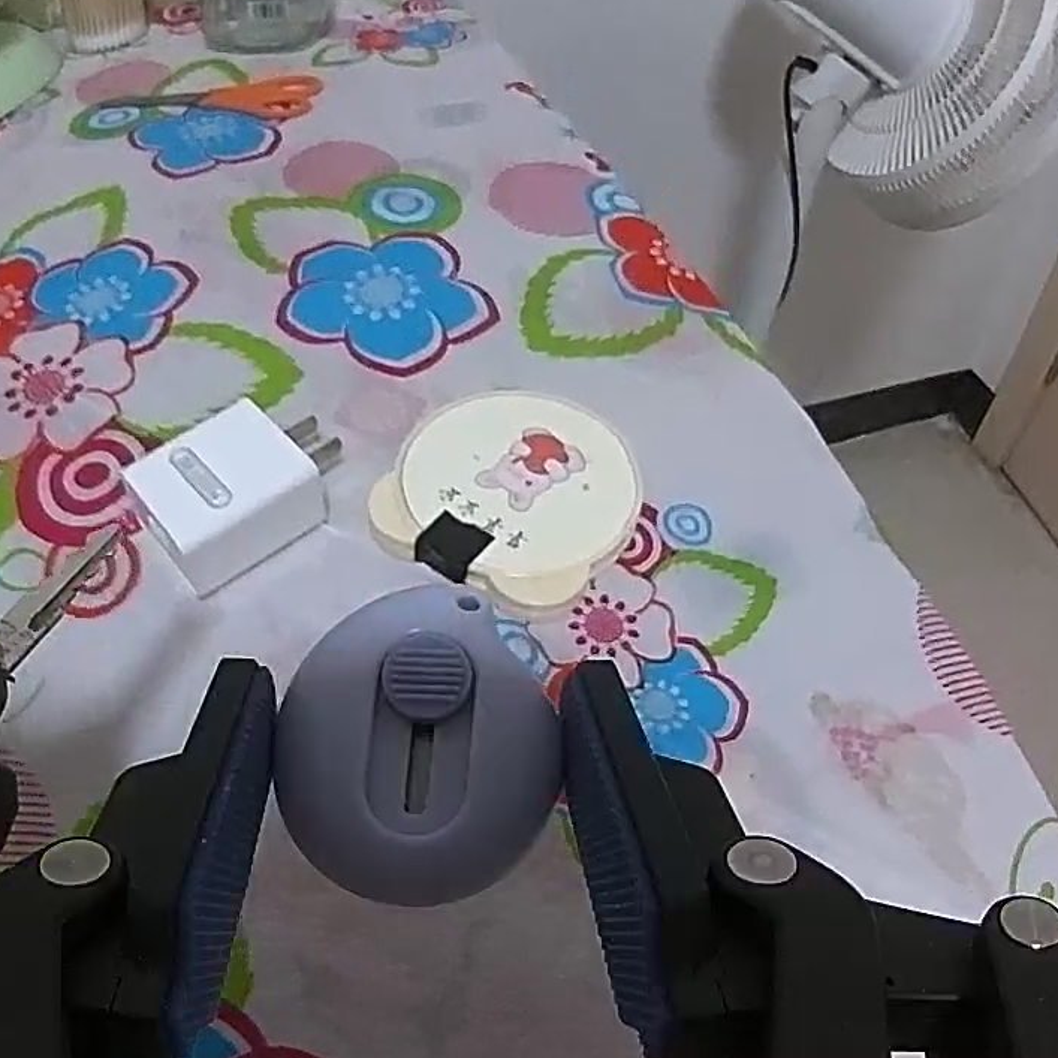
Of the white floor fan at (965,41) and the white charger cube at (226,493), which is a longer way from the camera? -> white floor fan
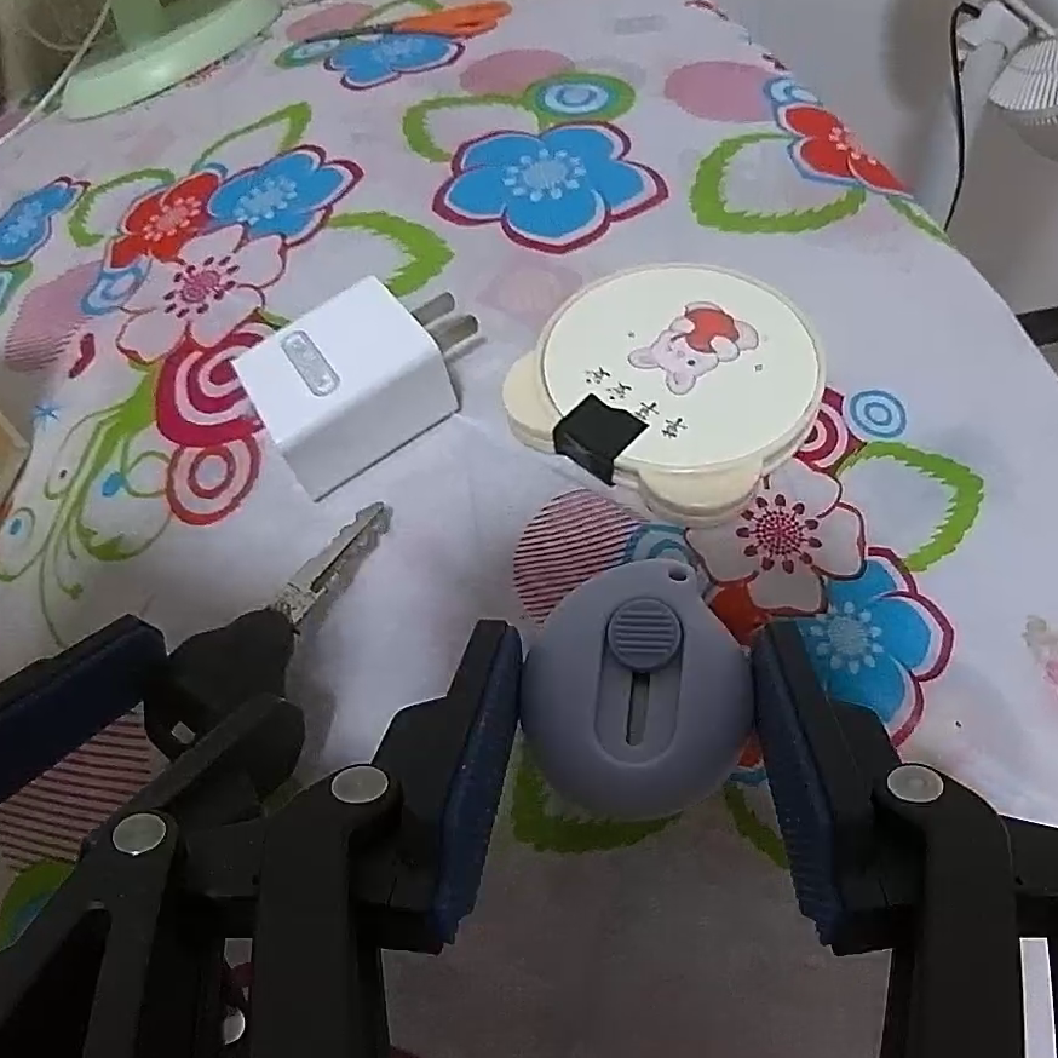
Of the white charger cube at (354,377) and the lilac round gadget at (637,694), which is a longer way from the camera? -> white charger cube
